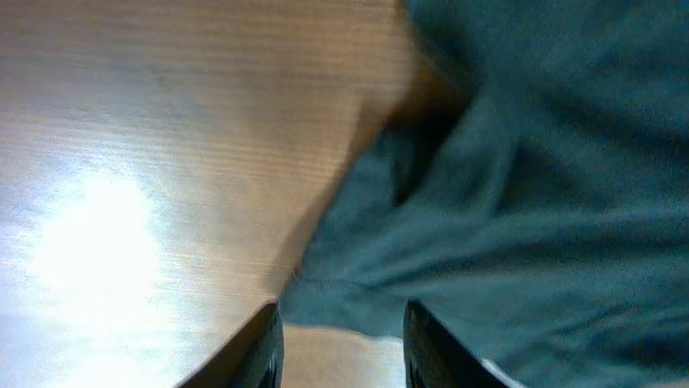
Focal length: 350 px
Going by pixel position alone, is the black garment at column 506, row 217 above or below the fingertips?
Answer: above
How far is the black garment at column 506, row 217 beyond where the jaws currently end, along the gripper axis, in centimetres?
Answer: 4.1 centimetres
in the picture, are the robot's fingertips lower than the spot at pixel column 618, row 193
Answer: yes
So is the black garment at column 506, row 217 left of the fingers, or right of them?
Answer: right
